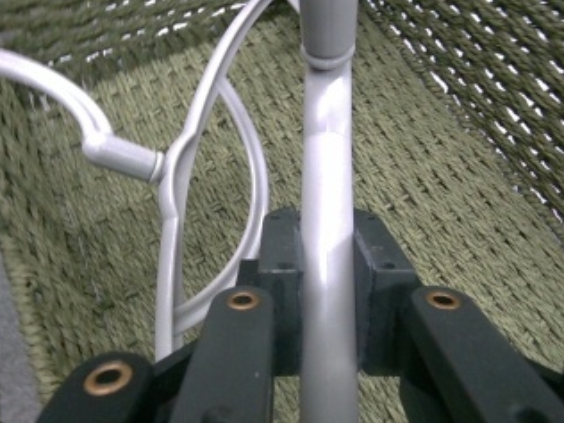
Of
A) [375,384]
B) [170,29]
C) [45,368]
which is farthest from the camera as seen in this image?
[170,29]

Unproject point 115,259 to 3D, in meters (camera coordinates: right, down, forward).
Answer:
(-0.090, 0.026, 0.209)

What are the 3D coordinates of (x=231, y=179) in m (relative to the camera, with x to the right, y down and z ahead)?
(-0.030, -0.019, 0.231)

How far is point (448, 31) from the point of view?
0.762 ft

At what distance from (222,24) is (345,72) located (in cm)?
19.1

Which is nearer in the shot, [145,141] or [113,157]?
[113,157]

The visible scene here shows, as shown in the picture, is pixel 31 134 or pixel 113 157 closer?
pixel 113 157

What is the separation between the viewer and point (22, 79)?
138mm

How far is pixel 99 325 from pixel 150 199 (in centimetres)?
7.3

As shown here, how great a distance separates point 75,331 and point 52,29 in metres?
0.177

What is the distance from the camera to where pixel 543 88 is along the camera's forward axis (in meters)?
0.194

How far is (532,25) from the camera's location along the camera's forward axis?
0.186 m

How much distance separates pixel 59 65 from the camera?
0.804 feet

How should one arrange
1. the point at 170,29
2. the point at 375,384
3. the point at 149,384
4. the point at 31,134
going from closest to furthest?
1. the point at 149,384
2. the point at 375,384
3. the point at 31,134
4. the point at 170,29

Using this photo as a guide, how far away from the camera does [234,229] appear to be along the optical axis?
218mm

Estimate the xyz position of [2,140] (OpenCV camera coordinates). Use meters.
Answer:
(-0.128, -0.033, 0.177)

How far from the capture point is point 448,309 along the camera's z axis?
0.224ft

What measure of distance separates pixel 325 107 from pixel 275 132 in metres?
0.132

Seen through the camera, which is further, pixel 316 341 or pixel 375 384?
pixel 375 384

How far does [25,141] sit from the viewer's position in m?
0.210

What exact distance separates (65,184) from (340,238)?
0.631 ft

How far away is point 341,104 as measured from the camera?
11.5 cm
